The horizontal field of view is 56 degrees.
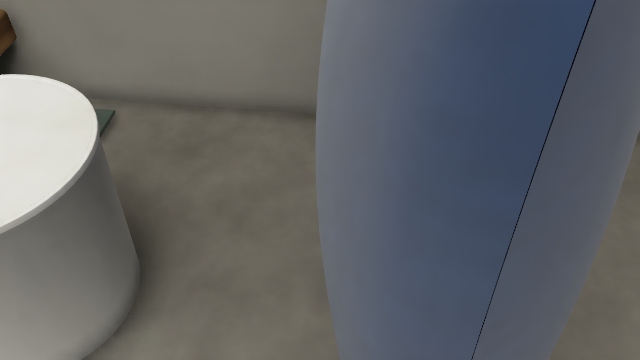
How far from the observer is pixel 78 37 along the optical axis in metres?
1.05

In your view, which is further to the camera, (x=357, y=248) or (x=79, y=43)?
(x=79, y=43)

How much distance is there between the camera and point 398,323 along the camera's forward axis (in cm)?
32.1

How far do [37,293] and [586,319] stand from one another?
0.66 metres

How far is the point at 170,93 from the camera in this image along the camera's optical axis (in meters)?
1.11

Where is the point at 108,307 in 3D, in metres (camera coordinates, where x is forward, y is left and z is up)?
(0.738, 0.261, -0.158)

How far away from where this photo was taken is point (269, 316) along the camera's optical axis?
784 millimetres

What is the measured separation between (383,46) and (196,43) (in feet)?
2.72

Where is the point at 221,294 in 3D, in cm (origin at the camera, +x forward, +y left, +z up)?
(81.0, 13.4, -15.5)

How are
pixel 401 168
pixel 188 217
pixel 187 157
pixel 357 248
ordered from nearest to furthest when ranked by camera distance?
pixel 401 168 < pixel 357 248 < pixel 188 217 < pixel 187 157

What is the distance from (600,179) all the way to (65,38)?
3.375 feet

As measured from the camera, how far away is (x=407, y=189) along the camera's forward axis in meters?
0.26

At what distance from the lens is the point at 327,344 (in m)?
0.75

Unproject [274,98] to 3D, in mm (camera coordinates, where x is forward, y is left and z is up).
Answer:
(1087, 83, 148)

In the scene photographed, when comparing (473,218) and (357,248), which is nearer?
(473,218)

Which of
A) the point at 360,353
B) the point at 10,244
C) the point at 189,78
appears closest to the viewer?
the point at 360,353

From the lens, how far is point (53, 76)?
1.12 metres

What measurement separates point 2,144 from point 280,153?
1.526 ft

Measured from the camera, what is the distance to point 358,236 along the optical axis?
0.33 metres

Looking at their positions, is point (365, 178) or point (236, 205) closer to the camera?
point (365, 178)

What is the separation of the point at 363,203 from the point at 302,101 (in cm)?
79.0

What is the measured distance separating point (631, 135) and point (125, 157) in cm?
90.9

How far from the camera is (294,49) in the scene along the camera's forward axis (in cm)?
101.0
